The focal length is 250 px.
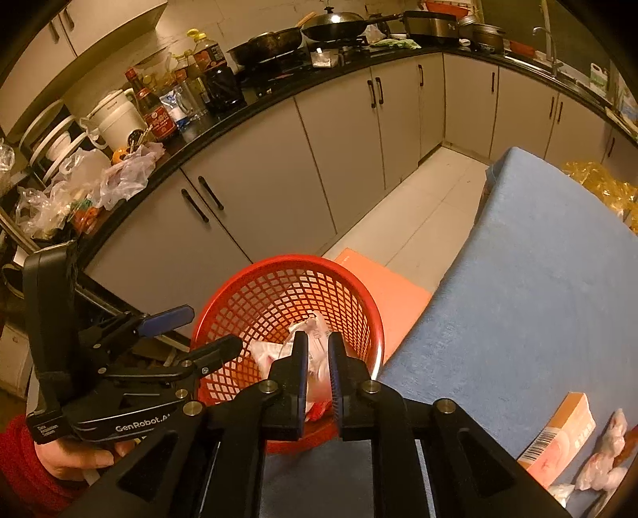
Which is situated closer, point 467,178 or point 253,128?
point 253,128

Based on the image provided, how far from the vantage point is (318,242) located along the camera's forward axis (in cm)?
109.7

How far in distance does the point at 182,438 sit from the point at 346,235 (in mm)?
1212

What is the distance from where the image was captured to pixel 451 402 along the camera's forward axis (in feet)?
0.213

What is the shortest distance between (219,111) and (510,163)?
28.92 inches

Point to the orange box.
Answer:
(566, 434)

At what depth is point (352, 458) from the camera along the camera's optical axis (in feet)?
0.511

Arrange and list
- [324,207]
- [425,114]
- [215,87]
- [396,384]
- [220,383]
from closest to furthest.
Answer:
[396,384] → [220,383] → [215,87] → [324,207] → [425,114]

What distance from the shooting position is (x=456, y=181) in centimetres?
124.2

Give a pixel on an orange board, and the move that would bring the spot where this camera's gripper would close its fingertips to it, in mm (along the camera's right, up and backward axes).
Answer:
[383, 287], offset (126, 11, -300)

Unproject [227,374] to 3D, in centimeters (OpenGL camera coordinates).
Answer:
(-10.8, -12.7, -27.4)

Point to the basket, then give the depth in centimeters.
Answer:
(223, 295), 27.9 centimeters

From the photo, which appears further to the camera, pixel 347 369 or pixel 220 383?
pixel 220 383

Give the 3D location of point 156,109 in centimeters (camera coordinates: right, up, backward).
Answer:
(-44.8, 47.0, -47.0)

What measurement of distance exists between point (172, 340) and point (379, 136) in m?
1.240

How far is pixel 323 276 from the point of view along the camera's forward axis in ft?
0.889

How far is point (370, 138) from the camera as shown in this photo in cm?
92.0

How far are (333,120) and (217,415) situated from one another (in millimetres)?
911

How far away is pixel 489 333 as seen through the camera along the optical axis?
0.178m

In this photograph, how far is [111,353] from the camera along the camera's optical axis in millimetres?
132
